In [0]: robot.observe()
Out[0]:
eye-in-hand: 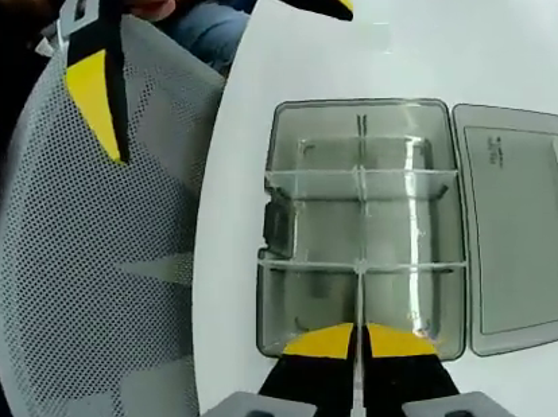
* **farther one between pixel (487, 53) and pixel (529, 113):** Pixel (487, 53).
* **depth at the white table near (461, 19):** 8.6 inches.
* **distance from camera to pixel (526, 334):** 4.3 inches.
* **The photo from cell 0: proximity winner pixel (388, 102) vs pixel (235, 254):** Pixel (388, 102).
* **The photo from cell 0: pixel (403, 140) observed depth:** 7.8 inches.
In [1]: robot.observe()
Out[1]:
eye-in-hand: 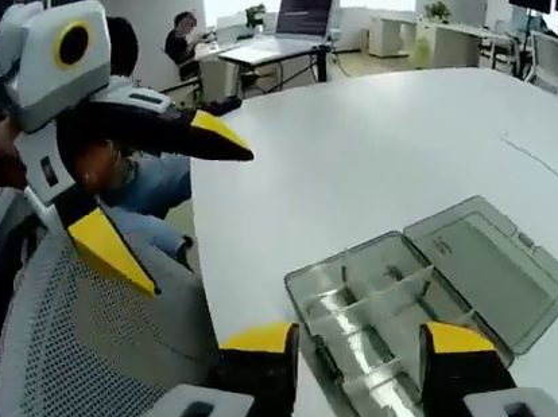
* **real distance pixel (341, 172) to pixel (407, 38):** 186.9 inches.
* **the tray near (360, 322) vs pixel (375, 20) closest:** The tray near (360, 322).
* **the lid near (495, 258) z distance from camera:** 8.4 inches.
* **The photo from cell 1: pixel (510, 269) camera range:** 7.8 inches.
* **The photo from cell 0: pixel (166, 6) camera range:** 5.7 inches.
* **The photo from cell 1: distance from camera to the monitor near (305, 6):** 31.0 inches.
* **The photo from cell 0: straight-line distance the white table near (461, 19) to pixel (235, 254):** 13.4 inches.
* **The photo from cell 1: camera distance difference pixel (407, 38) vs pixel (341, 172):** 131.4 inches.
